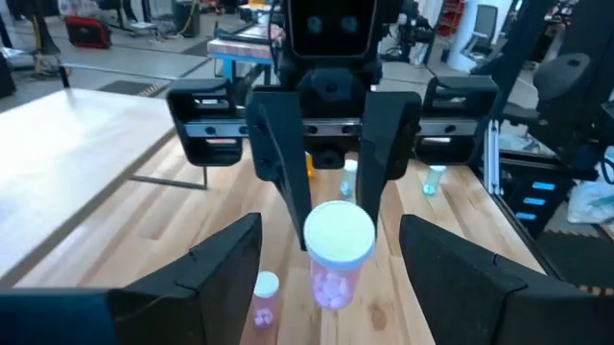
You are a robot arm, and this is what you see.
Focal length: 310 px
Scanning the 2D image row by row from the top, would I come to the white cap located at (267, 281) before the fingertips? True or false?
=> False.
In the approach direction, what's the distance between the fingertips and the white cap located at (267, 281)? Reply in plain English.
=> 15.7 cm.
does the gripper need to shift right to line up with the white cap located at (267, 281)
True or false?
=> False
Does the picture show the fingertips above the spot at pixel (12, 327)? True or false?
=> True.
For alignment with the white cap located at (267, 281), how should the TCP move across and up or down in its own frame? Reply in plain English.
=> Aligning the claw with the white cap located at (267, 281) in gripper coordinates takes 5.2 cm to the left and 14.9 cm down.
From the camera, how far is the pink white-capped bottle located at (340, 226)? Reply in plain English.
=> 11.0 cm.
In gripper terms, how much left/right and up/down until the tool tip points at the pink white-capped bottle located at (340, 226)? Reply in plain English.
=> I'd say 0.1 cm to the right and 0.1 cm up.
